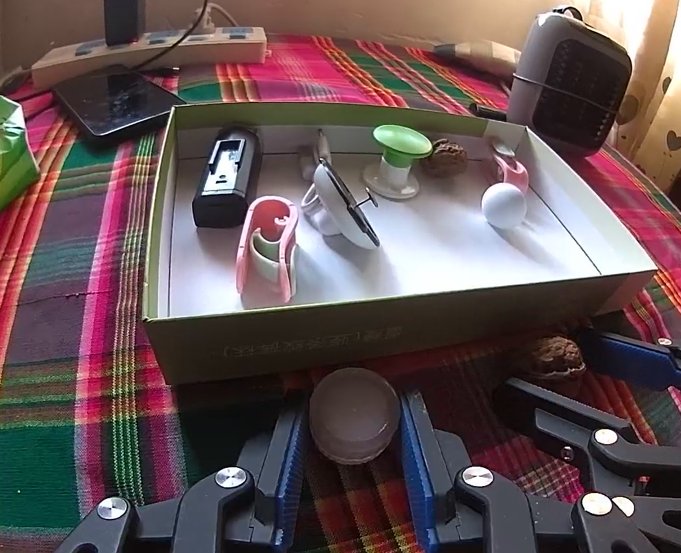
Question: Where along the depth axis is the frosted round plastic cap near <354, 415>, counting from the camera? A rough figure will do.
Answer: 110 millimeters.

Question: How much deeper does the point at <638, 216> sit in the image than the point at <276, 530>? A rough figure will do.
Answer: 226 millimeters.

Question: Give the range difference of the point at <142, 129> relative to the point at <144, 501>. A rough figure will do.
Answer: 134 millimeters.

